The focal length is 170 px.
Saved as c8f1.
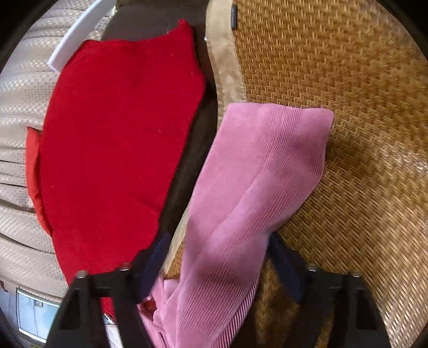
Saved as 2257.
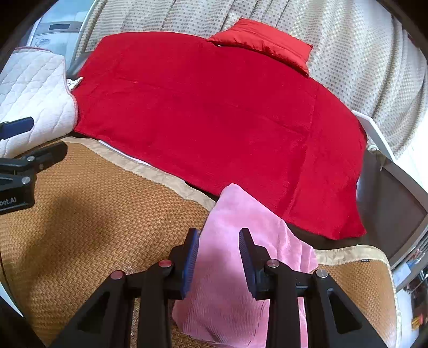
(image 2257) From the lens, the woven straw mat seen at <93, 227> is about 21 centimeters away.
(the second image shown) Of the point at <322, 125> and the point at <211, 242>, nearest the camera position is the point at <211, 242>.
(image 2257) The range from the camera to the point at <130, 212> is 27 centimeters.
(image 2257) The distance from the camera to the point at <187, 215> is 32 centimeters.
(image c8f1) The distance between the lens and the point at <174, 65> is 19 centimeters.
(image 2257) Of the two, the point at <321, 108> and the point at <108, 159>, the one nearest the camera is the point at <108, 159>.
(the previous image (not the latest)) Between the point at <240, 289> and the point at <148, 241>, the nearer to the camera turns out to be the point at <240, 289>.
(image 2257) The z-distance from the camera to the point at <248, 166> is 43 centimeters.
